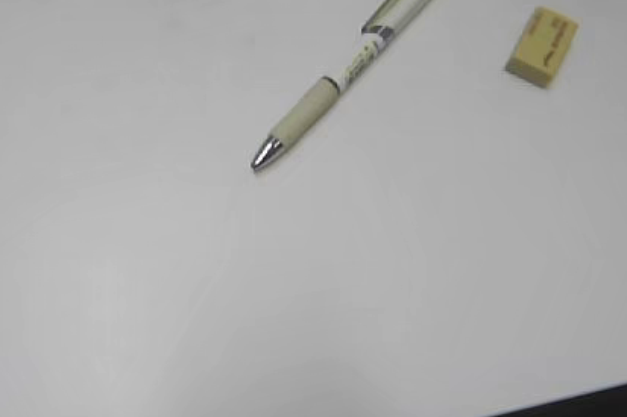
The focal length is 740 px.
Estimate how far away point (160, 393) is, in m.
0.307
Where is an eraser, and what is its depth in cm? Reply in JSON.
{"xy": [539, 52], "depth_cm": 34.5}
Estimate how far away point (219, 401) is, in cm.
30.7
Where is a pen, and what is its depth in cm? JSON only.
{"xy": [324, 93], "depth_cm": 33.7}
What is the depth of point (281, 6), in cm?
35.9
